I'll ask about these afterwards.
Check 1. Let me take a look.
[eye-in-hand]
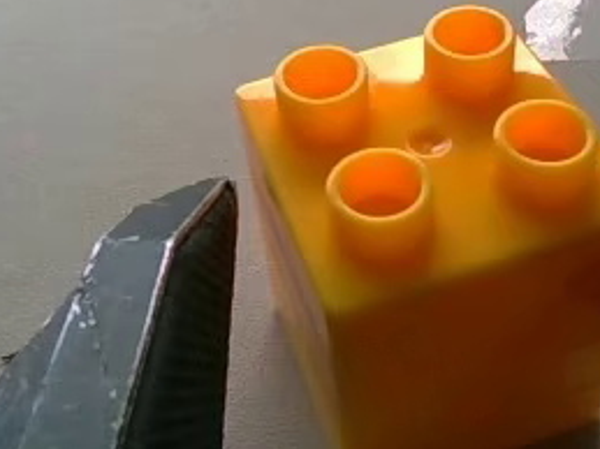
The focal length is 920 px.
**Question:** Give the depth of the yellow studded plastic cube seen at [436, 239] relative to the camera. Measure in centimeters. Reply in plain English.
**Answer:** 8 centimetres from the camera.

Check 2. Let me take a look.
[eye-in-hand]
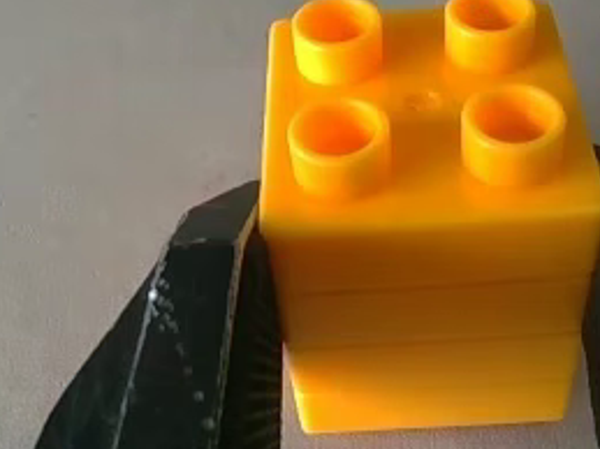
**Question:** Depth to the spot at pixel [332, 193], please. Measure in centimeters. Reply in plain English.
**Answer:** 8 centimetres, roughly.

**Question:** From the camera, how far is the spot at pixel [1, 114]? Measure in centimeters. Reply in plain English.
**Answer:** The depth is 14 centimetres.

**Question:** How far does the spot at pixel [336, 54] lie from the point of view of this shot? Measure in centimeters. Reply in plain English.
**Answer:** I'd estimate 9 centimetres.

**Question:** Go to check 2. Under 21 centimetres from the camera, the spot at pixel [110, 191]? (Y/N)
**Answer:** Y

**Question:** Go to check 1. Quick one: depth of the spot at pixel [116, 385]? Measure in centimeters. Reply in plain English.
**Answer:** Roughly 7 centimetres.

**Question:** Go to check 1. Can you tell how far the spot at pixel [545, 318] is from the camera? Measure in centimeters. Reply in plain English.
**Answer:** It's about 9 centimetres away.

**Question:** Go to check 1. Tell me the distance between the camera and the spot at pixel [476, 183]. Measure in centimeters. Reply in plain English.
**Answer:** Looks like 9 centimetres.

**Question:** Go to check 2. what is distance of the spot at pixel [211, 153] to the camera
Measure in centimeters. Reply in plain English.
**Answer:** It's about 13 centimetres away.

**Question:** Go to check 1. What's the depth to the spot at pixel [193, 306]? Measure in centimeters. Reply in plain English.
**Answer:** It's 8 centimetres away.

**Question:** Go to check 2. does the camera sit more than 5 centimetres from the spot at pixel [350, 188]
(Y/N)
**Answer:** Y

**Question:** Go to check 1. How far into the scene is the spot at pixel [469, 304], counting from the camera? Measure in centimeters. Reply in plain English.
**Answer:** It's about 8 centimetres away.

